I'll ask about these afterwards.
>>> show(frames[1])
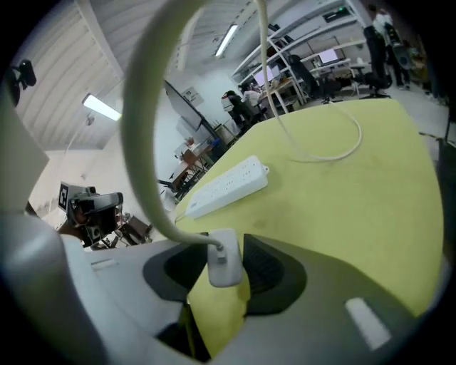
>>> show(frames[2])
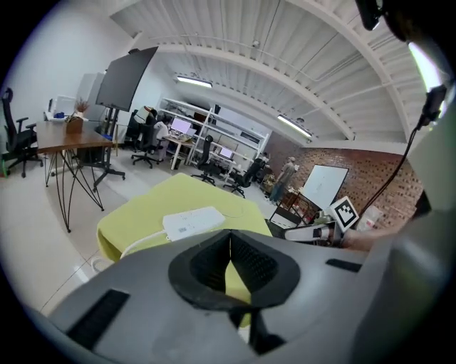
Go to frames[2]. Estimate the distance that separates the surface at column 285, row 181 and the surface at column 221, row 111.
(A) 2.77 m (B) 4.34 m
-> B
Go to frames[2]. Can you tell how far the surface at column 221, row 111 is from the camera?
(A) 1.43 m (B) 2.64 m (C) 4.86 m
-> C
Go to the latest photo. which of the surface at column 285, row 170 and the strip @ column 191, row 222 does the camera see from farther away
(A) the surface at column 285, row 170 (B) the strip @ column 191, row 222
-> A
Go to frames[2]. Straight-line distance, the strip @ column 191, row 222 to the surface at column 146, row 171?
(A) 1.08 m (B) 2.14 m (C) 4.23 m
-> B
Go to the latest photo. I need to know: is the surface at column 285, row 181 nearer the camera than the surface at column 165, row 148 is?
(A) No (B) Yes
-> A
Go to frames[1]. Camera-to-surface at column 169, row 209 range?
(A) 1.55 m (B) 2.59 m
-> B
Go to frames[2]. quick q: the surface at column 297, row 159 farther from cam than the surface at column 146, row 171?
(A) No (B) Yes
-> B
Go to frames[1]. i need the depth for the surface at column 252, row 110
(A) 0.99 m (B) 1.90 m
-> B
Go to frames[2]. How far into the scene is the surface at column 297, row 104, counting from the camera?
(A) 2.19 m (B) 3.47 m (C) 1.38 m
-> A
